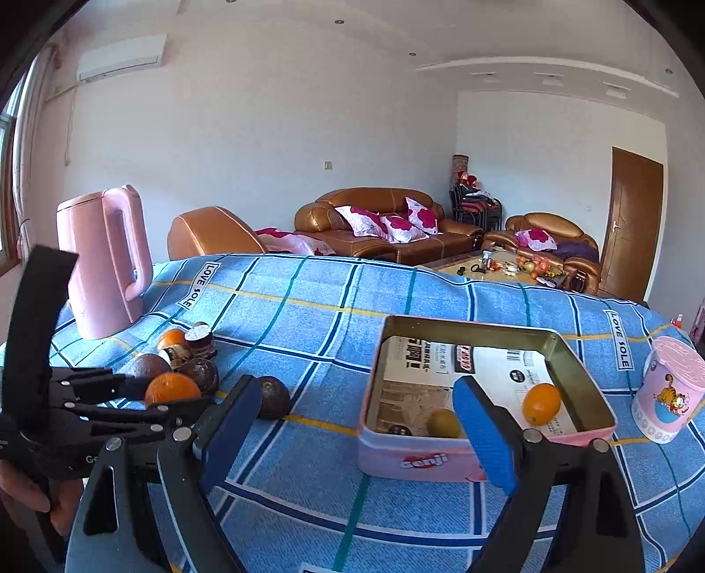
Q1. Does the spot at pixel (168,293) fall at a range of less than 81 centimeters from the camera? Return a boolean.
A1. True

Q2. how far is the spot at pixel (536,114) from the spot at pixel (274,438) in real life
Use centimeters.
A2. Somewhere around 462.7 centimeters.

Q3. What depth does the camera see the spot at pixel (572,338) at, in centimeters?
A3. That's 25.6 centimeters.

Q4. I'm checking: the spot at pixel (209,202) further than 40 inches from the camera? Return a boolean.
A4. True

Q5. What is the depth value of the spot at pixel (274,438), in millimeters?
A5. Looks like 180 millimeters.

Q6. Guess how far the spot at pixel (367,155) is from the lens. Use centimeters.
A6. Roughly 275.2 centimeters from the viewpoint.

